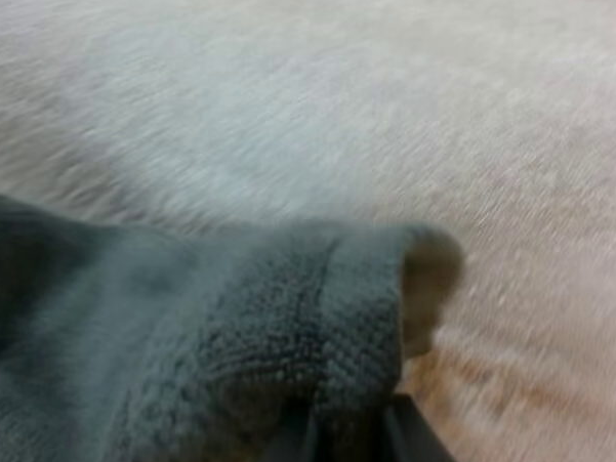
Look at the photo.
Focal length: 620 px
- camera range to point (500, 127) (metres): 0.357
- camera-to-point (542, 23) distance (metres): 0.364
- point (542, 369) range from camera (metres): 0.339
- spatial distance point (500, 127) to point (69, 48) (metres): 0.259
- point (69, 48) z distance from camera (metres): 0.381
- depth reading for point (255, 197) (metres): 0.361
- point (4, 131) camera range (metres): 0.376
